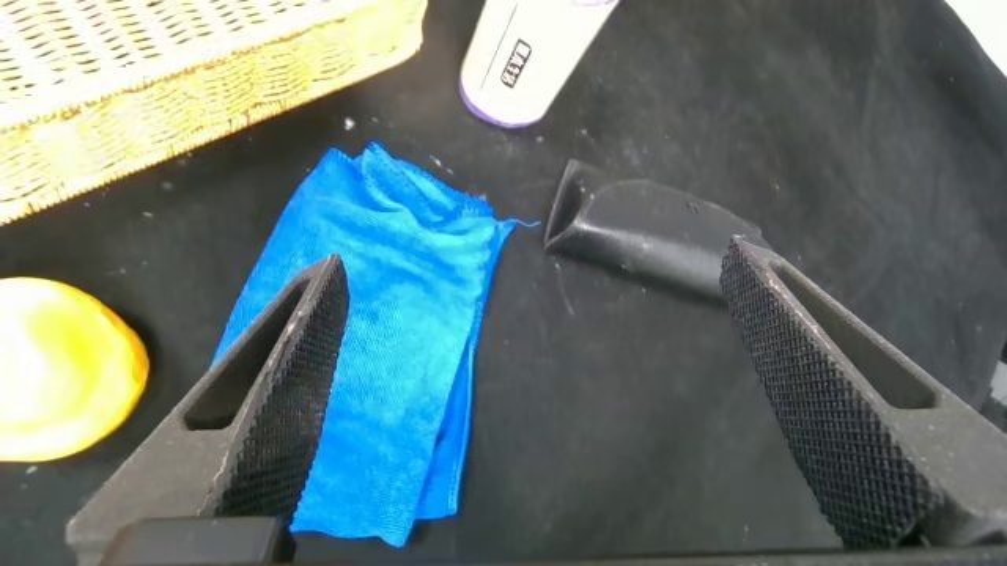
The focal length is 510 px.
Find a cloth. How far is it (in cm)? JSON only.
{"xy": [378, 346], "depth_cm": 24.3}
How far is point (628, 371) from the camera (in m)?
0.314
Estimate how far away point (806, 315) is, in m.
0.095
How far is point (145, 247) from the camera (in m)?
0.248
